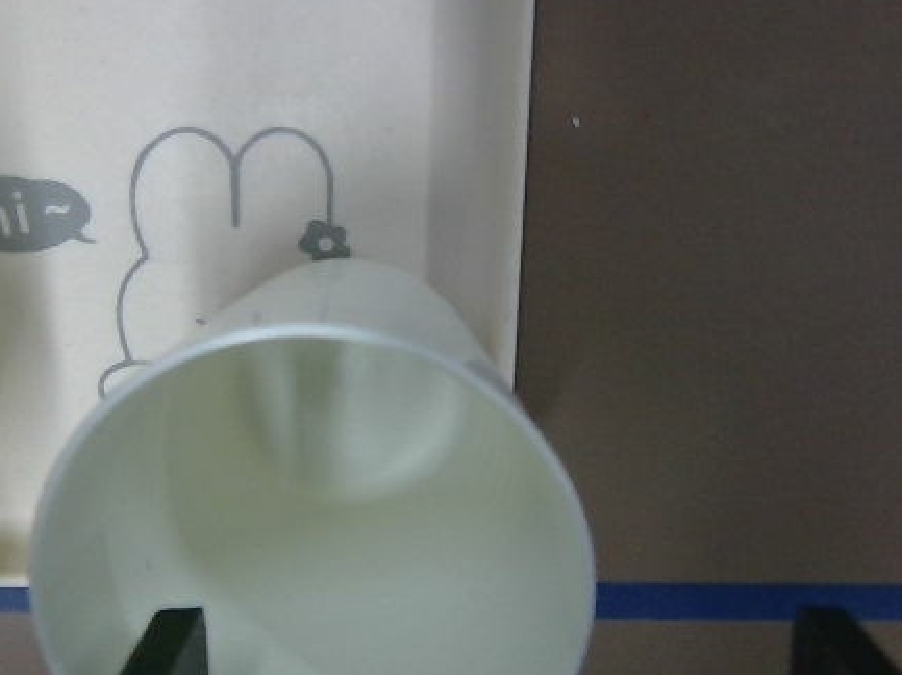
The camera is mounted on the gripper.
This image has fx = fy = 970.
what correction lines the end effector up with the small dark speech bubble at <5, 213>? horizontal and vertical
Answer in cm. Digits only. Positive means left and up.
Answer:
(+10.2, +6.6)
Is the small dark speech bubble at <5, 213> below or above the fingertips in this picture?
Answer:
above
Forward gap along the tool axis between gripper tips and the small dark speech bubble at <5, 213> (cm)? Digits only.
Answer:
4.7
